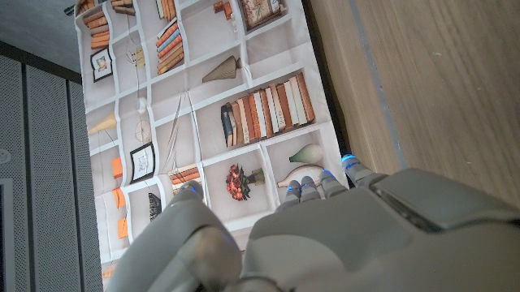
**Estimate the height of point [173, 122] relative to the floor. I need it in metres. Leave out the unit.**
0.485

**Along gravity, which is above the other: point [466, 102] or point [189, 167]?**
point [189, 167]

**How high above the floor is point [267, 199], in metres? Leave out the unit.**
0.235

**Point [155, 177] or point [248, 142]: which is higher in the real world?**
point [155, 177]

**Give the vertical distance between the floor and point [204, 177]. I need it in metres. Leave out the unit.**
0.407

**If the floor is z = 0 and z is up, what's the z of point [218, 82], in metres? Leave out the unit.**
0.310

